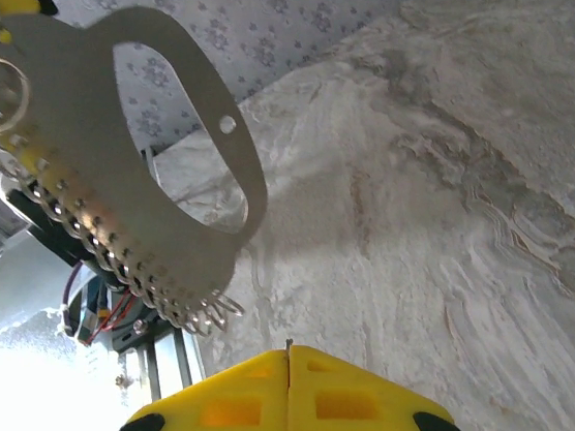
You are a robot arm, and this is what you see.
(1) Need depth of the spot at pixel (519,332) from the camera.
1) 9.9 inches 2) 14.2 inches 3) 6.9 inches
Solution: 1
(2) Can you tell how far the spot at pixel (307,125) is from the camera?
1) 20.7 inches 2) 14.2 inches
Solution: 1
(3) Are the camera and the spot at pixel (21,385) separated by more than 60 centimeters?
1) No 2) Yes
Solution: 1
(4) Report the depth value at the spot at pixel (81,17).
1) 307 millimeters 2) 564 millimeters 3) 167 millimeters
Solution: 2
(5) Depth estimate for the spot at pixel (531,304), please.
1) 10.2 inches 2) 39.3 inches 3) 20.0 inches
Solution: 1
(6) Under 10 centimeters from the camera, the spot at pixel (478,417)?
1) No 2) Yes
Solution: 1
